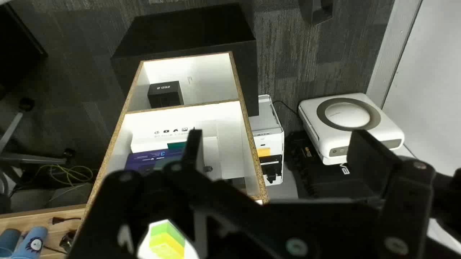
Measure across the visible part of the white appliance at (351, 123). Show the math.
Physical size ≈ 43.9 cm
Edge pixels: (308, 135), (385, 115)
Size in pixels = √((385 − 308)² + (135 − 115)²) = 80 px
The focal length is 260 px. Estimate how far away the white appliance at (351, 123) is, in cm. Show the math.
Distance = focal length × physical size ÷ size in pixels = 260 × 43.9 ÷ 80 = 142.7 cm
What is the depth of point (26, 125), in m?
1.582
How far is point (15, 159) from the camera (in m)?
1.447
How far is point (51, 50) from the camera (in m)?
1.345
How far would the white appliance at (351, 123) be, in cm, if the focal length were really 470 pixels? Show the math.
Distance = focal length × physical size ÷ size in pixels = 470 × 43.9 ÷ 80 = 257.9 cm
